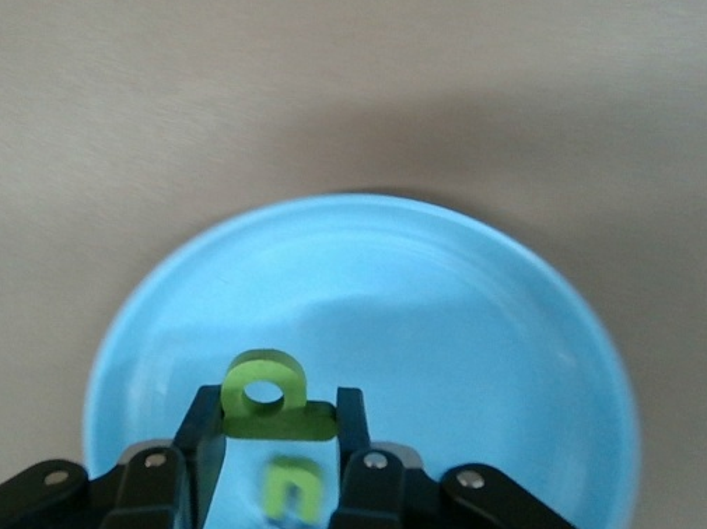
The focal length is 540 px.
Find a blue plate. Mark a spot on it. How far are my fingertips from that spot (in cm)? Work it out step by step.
Where the fingertips would meet: pixel (278, 437), depth: about 16.4 cm
Blue plate: pixel (399, 300), depth: about 20.9 cm
Forward = object depth - fingertip depth = 20.9 - 16.4 = 4.5 cm
Right of the fingertips: about 4.4 cm
Down from the fingertips: about -3.6 cm
Total distance = sqrt(forward^2 + right^2 + down^2) = sqrt(4.5^2 + 4.4^2 + (-3.6)^2) = 7.3 cm
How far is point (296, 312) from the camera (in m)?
0.212
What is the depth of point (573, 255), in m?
0.208
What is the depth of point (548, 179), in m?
0.204
